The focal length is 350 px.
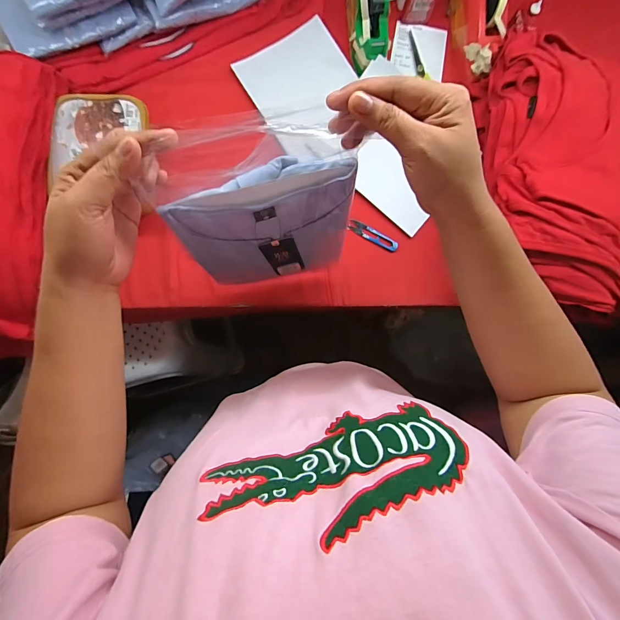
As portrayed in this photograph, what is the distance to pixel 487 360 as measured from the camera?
0.378 meters

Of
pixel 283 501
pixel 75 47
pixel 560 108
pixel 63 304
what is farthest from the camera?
pixel 75 47

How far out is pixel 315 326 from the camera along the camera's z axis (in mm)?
1519

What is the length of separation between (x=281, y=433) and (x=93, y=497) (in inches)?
7.13

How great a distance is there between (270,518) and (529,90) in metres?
0.721

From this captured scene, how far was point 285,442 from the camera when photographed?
0.981 feet

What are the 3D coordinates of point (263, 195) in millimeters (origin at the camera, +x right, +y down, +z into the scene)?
(-50, -121, 367)

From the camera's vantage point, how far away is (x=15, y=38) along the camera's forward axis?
23.00 inches

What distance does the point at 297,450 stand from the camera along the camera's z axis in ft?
0.947

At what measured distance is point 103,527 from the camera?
0.296 metres

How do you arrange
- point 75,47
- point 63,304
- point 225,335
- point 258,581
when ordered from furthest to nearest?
point 225,335 → point 75,47 → point 63,304 → point 258,581

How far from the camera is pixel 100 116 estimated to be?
1.974 ft

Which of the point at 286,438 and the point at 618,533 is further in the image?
the point at 286,438

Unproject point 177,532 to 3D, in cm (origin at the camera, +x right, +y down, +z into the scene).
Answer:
(-9.2, 15.4, 24.0)

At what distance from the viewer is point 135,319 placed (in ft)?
2.733

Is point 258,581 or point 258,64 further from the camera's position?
point 258,64

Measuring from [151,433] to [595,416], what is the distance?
1.229m

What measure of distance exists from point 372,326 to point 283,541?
1.358 m

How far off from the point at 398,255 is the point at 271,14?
0.535 meters

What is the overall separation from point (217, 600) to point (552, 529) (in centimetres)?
20.2

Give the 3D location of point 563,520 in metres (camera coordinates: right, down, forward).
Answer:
(0.156, 0.129, 0.213)

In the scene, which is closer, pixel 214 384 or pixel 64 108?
pixel 64 108

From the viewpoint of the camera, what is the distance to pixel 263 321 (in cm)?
144.3
